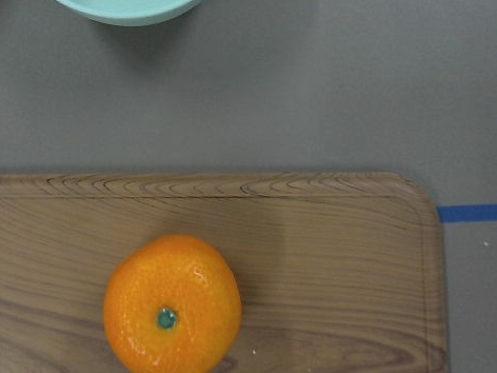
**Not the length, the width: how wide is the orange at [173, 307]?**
6.9 cm

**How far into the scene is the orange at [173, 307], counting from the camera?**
23.1 cm

